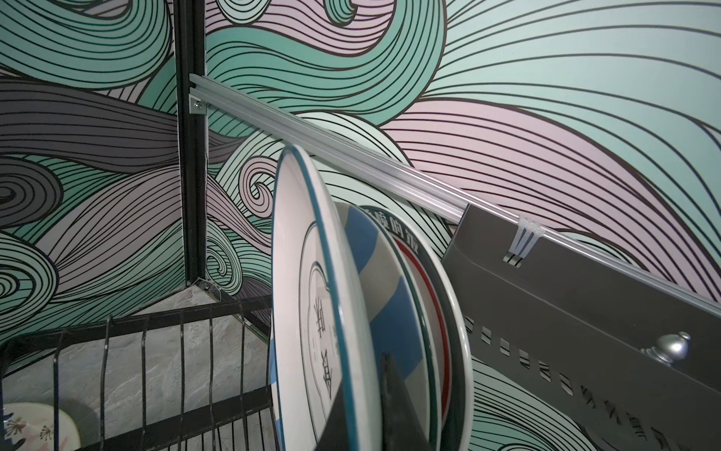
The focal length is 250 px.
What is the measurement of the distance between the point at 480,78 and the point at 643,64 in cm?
12.6

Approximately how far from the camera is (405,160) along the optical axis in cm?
32.5

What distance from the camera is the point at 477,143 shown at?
0.28 metres

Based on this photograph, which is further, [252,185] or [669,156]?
[252,185]

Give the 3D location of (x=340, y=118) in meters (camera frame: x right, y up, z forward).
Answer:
(-0.042, 0.134, 0.349)

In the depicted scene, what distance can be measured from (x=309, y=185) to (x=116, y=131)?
1.591ft

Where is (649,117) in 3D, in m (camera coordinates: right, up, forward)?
(0.240, 0.085, 0.217)

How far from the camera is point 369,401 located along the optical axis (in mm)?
60

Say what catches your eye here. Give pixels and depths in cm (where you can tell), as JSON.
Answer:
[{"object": "teal-rimmed white plate", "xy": [304, 312], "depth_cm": 18.1}, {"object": "black wire dish rack", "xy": [156, 326]}, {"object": "blue-and-cream striped plate", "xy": [386, 304]}, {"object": "red ring", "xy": [444, 333]}]

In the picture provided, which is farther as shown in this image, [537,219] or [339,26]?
[339,26]

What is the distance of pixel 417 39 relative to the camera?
281 millimetres

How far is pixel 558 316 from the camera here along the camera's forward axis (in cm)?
14.6

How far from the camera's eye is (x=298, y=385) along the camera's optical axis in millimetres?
191

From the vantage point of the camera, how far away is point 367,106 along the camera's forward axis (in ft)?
1.07

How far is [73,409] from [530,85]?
0.67 meters

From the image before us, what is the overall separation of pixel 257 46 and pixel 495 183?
0.38 meters

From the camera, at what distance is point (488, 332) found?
0.573 feet

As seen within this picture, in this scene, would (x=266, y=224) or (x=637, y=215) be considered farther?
(x=266, y=224)
